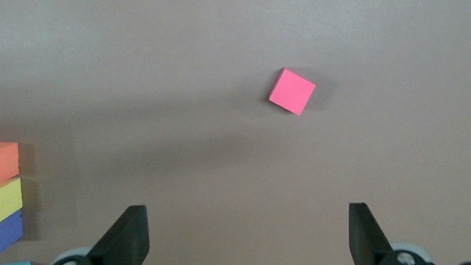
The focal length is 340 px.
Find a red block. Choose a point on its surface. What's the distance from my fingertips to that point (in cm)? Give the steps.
Where the fingertips would meet: at (249, 209), depth ≈ 16.4 cm
Red block: at (1, 154), depth ≈ 60.5 cm
Forward = object depth - fingertip depth = 60.5 - 16.4 = 44.1 cm
Right of the fingertips ≈ -47.2 cm
Down from the fingertips ≈ 6.3 cm
Distance = √(forward² + right² + down²) = √(44.1² + (-47.2)² + 6.3²) = 64.9 cm
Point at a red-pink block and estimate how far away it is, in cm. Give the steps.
Position in the image: (292, 92)
Opposite edges: (276, 83), (308, 100)
Span in the image = √((308 - 276)² + (100 - 83)²) = 36 px
Physical span ≈ 6.2 cm
Depth = focal length × physical span / span in the image = 340 × 6.2 / 36 = 58.6 cm
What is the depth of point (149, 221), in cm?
66.6
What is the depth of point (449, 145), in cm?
65.3
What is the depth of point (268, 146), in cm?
65.1
